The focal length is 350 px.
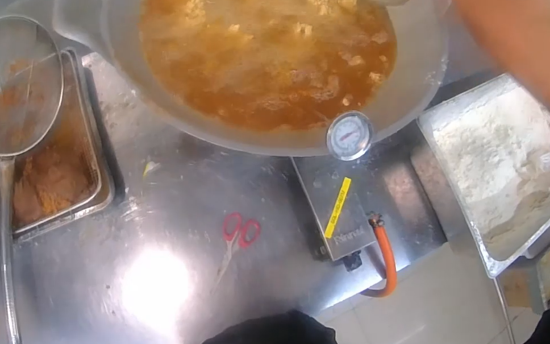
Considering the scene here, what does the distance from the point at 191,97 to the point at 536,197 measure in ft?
2.738

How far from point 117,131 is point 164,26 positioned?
0.943ft

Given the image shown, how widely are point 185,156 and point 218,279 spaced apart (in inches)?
9.55

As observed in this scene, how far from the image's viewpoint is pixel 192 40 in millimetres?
473

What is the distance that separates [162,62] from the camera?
18.10 inches

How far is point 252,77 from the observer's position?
473mm

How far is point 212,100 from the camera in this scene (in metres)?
0.456

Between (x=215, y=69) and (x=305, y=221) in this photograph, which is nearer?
(x=215, y=69)

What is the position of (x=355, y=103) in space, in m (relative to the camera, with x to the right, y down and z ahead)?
(0.117, -0.097, 0.490)

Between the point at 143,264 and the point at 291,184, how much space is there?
324 mm

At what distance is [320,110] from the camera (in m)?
0.478

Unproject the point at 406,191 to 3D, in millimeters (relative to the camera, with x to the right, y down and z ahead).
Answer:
(289, 46, 730)

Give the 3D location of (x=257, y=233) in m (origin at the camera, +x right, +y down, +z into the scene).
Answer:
(-0.032, 0.114, 0.642)

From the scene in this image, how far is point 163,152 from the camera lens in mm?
664

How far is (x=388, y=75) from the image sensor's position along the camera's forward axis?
51.0 centimetres

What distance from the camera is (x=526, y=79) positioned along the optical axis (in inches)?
7.28

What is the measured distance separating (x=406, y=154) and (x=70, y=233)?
2.450 feet

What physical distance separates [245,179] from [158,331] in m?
0.339

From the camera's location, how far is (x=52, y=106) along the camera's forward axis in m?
0.628
